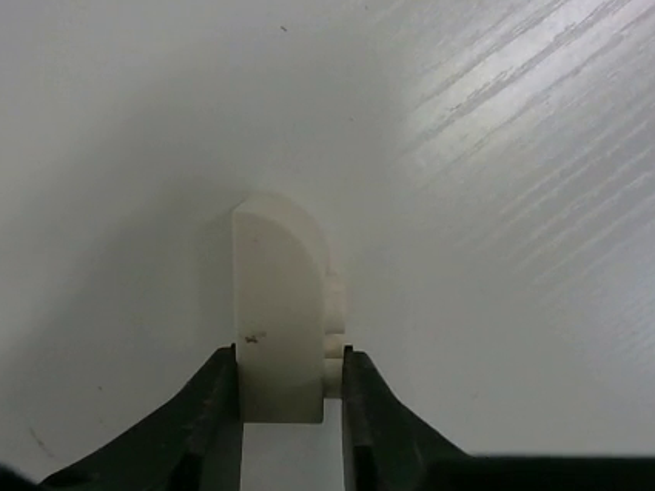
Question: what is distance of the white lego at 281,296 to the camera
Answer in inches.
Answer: It's roughly 5 inches from the lens.

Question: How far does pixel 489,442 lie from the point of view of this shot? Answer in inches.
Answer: It's about 6 inches away.

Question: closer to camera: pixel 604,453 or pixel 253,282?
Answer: That would be pixel 253,282.

